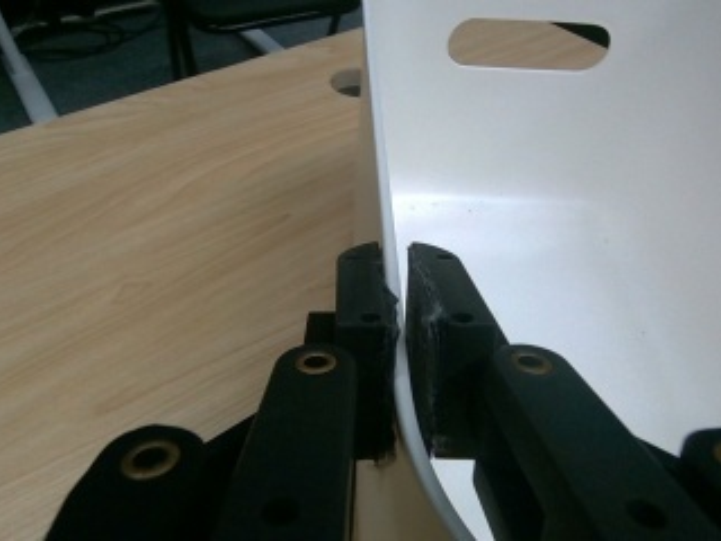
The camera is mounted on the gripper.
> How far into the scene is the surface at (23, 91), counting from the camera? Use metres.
Somewhere near 1.387 m.
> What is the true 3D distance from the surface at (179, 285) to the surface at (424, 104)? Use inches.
6.6 in
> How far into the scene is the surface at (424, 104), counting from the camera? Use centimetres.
The surface at (424, 104) sits about 26.9 cm away.
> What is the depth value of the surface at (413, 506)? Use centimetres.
Its depth is about 7.3 cm.
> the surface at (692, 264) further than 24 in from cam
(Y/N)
N
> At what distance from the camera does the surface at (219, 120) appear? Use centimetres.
Its depth is about 37.2 cm.
